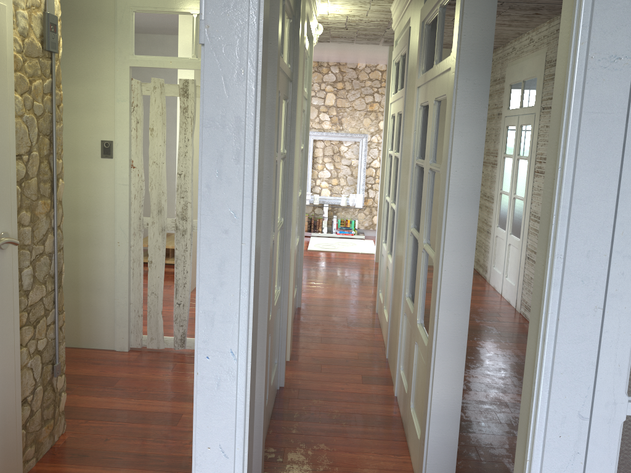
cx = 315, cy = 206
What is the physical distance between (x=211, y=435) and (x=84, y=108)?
133 inches

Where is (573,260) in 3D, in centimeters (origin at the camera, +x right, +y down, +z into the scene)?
(57, 12, 121)

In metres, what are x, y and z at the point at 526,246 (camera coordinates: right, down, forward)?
(2.18, 0.41, 5.64)

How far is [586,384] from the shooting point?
1241 millimetres

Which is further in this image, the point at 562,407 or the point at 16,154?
the point at 16,154

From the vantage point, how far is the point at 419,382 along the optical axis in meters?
2.95

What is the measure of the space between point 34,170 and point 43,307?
708 mm

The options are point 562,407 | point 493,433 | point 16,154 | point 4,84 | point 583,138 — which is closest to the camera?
point 583,138

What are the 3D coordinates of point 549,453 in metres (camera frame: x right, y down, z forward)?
(0.54, 0.57, 1.27)

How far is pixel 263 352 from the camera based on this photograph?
2520 mm

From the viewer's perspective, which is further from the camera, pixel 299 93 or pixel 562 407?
pixel 299 93

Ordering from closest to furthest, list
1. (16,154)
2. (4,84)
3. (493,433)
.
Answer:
(4,84)
(16,154)
(493,433)

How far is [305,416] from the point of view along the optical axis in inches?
135

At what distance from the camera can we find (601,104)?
1.16 metres

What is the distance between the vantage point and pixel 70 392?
11.7ft

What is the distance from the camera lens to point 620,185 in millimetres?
1191

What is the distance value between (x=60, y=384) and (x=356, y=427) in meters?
1.73

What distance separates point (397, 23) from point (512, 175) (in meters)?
2.36

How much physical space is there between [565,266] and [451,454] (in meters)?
1.69

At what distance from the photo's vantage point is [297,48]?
3.51 meters

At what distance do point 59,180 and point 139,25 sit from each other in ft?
15.0

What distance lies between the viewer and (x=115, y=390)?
3628 millimetres

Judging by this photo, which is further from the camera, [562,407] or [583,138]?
[562,407]
